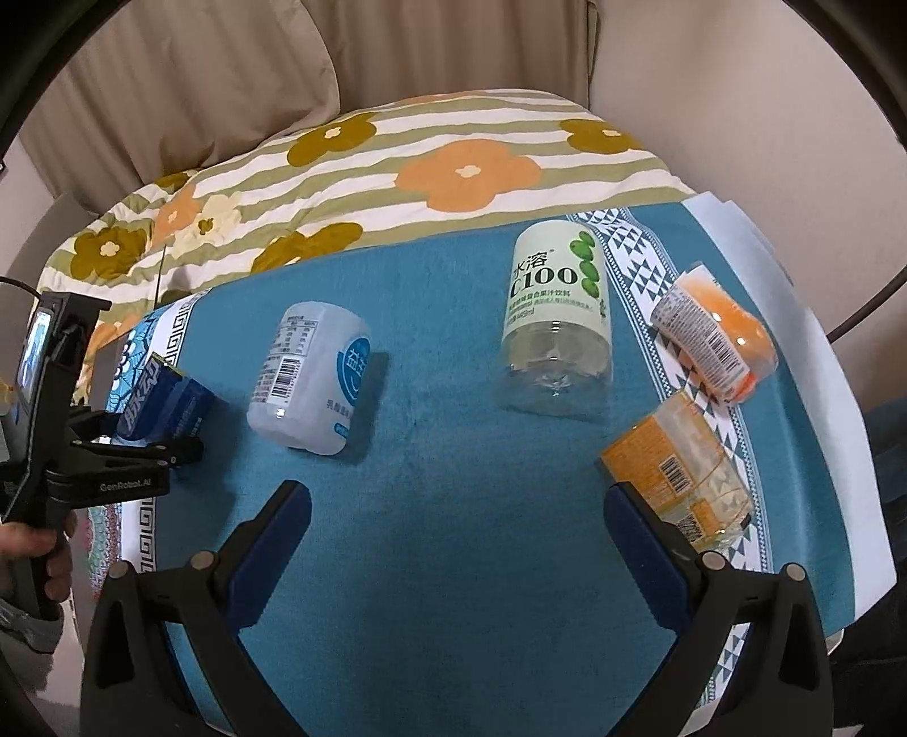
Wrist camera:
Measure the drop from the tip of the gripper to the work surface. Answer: 0.066 m
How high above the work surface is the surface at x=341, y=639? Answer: 0.000 m
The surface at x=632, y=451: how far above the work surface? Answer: 0.046 m
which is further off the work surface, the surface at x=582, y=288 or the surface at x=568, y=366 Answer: the surface at x=582, y=288
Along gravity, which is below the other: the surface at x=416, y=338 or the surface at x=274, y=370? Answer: the surface at x=416, y=338
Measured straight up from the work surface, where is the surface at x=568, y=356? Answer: 0.044 m
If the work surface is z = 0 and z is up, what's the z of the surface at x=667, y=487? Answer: 0.050 m
